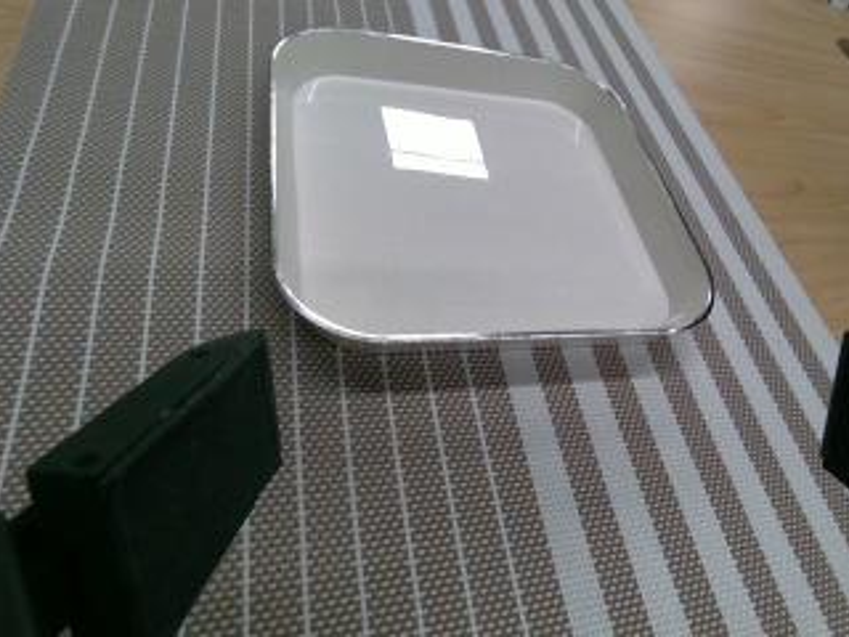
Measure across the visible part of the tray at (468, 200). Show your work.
True span ≈ 15.7 cm
Edge pixels: (271, 188), (664, 188)
Span in the image = 664 − 271 = 393 px
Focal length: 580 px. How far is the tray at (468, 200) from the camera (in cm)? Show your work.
Distance = focal length × true span / span in the image = 580 × 15.7 / 393 = 23.2 cm
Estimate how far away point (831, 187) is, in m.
0.315
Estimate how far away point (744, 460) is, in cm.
19.1
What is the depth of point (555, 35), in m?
0.321
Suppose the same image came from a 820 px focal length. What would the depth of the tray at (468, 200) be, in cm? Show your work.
Distance = focal length × true span / span in the image = 820 × 15.7 / 393 = 32.8 cm
